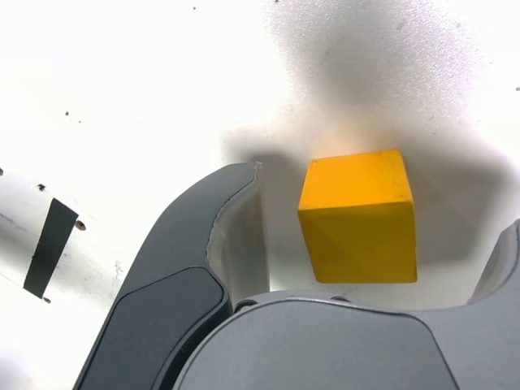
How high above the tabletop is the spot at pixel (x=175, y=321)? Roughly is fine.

Approximately 4in.

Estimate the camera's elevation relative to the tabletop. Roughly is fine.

Approximately 5in.

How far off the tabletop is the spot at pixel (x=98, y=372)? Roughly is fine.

Approximately 5in.

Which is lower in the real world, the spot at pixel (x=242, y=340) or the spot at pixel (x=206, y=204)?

The spot at pixel (x=206, y=204).

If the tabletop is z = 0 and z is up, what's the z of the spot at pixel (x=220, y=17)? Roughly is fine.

Approximately 0in.

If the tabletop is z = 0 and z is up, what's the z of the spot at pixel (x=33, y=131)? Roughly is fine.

Approximately 0in.

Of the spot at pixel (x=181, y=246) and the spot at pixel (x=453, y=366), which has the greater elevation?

The spot at pixel (x=453, y=366).

